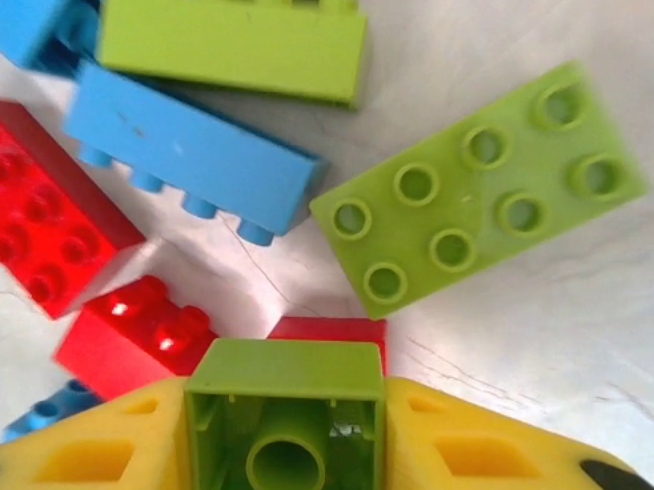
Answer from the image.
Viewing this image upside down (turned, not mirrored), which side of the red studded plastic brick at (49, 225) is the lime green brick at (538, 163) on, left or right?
left

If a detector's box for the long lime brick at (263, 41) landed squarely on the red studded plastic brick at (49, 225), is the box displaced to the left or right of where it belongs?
left

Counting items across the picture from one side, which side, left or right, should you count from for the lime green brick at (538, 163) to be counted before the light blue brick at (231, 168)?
right

